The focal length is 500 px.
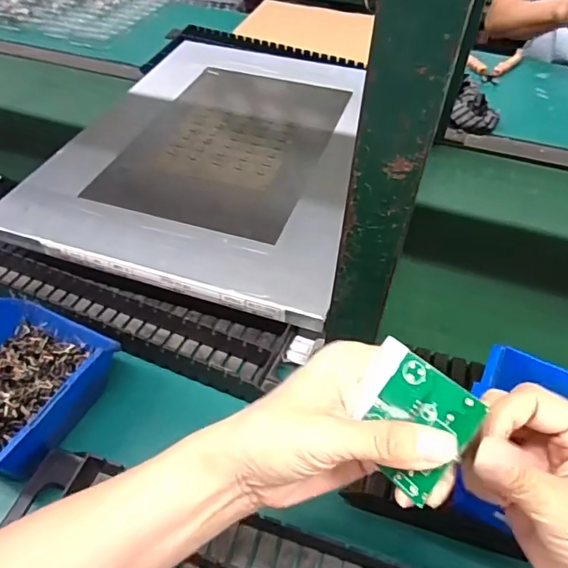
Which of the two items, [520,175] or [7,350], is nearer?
[7,350]

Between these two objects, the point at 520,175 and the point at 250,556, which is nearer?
the point at 250,556

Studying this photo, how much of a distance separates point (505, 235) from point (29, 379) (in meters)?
0.560

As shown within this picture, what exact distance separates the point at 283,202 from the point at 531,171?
0.380 m

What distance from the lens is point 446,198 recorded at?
2.201 feet

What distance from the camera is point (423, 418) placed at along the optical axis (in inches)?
8.75

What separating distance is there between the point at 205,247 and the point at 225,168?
0.433ft

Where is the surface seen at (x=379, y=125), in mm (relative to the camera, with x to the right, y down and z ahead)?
(50, -82, 262)

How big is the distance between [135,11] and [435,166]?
721mm

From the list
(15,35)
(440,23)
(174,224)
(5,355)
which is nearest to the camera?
(440,23)

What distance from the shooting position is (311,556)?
353 mm

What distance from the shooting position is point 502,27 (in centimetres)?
105.2

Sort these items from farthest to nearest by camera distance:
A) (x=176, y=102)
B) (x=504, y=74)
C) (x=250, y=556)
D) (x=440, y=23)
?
(x=504, y=74) > (x=176, y=102) > (x=250, y=556) > (x=440, y=23)

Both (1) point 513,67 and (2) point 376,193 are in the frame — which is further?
(1) point 513,67

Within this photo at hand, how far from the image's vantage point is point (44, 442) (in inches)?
15.05

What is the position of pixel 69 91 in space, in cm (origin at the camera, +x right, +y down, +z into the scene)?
(-36.9, -33.1, 86.7)

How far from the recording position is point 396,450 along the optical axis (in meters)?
0.210

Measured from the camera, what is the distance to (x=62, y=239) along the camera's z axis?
49.2 centimetres

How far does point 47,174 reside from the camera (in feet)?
1.848

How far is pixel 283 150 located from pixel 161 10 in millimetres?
647

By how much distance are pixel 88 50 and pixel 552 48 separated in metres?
0.978

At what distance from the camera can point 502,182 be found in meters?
0.683

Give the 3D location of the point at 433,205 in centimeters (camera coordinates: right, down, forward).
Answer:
(19.8, -10.4, 66.7)
